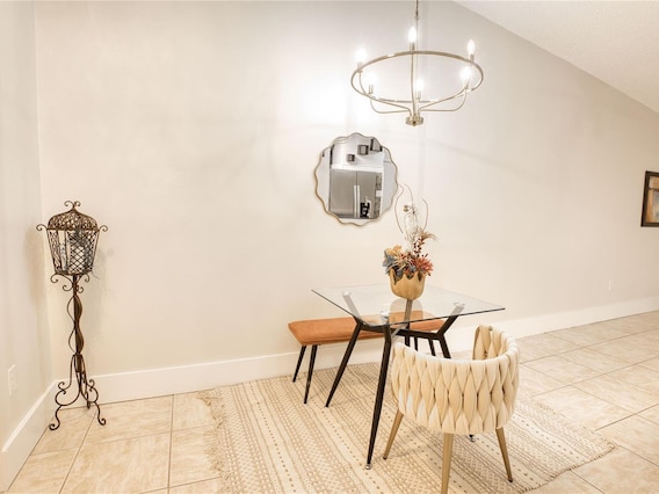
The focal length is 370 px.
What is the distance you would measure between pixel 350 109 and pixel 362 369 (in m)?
2.03

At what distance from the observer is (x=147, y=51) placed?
2.30 meters

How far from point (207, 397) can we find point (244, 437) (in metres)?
0.56

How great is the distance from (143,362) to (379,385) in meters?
1.59

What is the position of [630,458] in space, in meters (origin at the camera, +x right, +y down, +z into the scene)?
(1.57, 1.10, 1.92)

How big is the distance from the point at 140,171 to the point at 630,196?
17.4 ft

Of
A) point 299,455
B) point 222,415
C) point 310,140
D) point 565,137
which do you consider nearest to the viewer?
point 299,455

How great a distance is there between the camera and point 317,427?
214cm

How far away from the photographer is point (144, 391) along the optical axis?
2.45 m

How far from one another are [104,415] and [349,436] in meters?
1.47

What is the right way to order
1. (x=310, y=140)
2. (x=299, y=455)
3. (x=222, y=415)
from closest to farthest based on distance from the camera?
(x=299, y=455), (x=222, y=415), (x=310, y=140)

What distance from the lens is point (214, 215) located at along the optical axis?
8.29 feet

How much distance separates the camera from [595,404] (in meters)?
2.49

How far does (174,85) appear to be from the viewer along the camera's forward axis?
7.79 feet

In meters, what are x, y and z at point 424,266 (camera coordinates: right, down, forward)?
(0.53, 0.11, 2.09)

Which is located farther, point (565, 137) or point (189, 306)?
point (565, 137)

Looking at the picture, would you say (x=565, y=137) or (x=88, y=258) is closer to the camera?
(x=88, y=258)

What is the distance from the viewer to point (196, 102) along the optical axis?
243 cm

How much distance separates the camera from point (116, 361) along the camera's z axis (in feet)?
7.84

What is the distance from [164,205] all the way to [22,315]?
94 centimetres

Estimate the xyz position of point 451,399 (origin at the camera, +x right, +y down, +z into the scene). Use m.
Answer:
(0.49, 0.61, 1.47)

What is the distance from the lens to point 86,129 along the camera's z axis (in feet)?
7.28

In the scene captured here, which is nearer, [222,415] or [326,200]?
[222,415]
